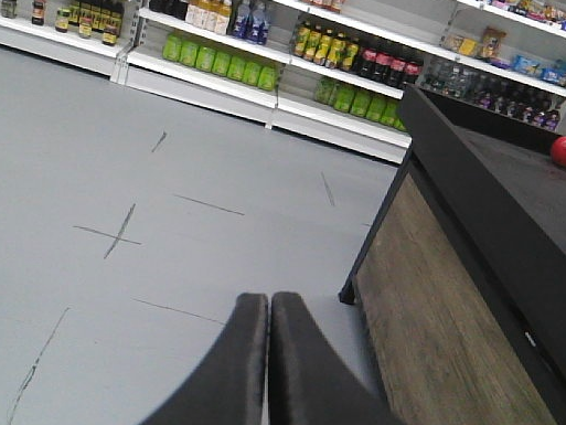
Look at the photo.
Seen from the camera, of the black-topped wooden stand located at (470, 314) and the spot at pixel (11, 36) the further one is the spot at pixel (11, 36).
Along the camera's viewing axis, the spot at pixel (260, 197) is 8.0 ft out.
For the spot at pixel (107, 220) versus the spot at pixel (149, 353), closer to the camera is the spot at pixel (149, 353).
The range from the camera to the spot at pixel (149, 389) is 4.3 ft.
